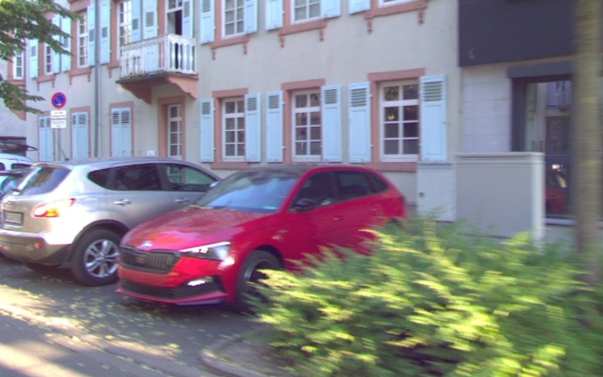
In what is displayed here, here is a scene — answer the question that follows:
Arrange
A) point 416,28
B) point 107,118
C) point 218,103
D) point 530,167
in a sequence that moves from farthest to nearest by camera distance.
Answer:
point 107,118, point 218,103, point 416,28, point 530,167

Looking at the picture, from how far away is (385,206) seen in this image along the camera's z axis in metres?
7.93

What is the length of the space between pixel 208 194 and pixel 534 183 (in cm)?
408

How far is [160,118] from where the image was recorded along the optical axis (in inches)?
666

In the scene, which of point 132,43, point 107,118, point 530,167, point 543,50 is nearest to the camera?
point 530,167

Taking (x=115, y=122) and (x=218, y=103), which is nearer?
(x=218, y=103)

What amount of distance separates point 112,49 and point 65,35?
1.87 metres

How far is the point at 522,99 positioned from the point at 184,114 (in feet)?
30.6

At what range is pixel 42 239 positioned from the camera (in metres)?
7.17

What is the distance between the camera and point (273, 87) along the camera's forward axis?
1382 centimetres

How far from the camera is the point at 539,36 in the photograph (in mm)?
9467

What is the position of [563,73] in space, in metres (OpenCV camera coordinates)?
(4.22, -1.80, 9.26)

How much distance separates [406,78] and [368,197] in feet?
14.8

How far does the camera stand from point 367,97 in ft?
39.3

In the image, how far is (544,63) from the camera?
9625mm

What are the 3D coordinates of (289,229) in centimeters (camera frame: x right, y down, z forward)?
(-12, 42, 631)

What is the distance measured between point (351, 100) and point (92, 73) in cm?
1071

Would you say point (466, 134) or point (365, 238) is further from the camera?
point (466, 134)

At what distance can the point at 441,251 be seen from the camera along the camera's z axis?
9.94 meters

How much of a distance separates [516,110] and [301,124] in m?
5.62

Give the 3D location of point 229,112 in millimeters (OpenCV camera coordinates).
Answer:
(-1889, -1949, 15596)

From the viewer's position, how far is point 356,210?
7.32m
